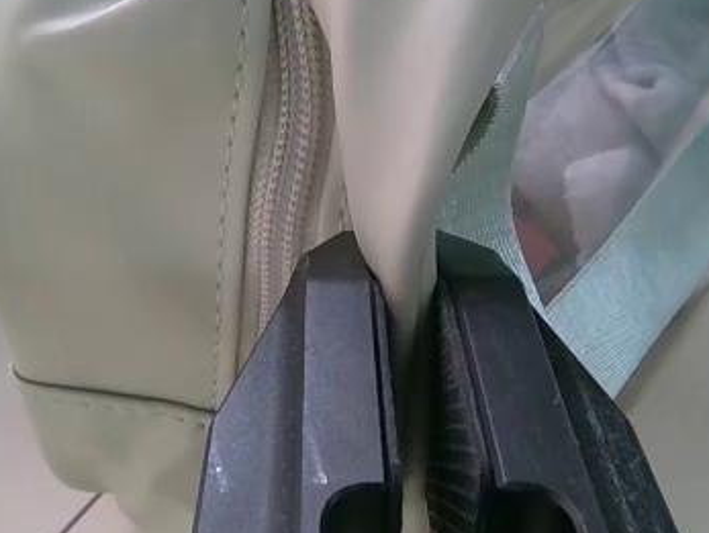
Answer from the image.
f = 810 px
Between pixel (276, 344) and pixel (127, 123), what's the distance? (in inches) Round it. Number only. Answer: 2
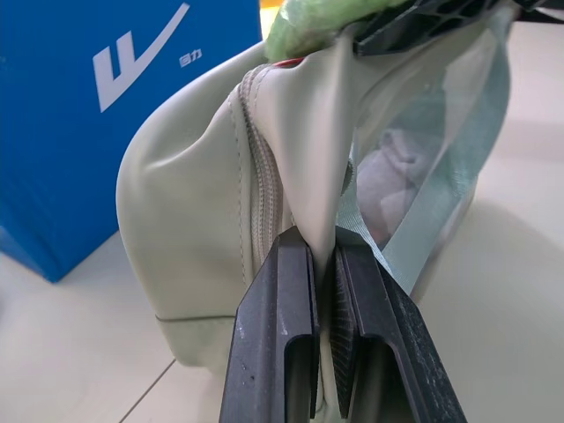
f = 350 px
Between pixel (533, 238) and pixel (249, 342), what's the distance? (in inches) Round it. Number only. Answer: 10
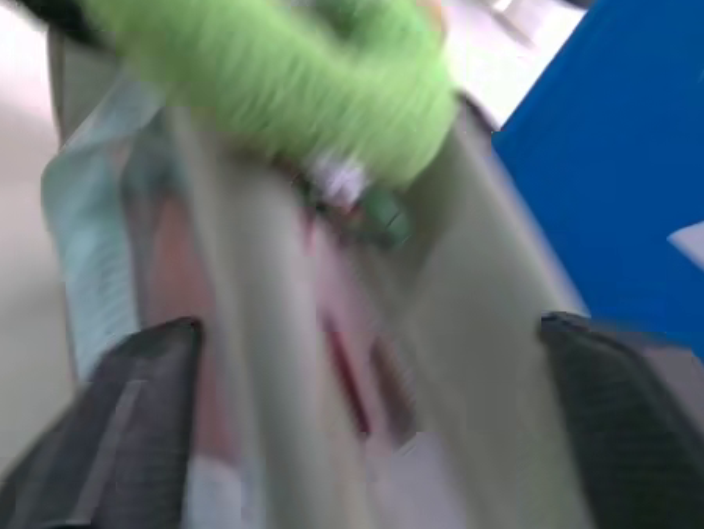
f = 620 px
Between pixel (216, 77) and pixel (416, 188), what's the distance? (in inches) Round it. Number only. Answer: 2
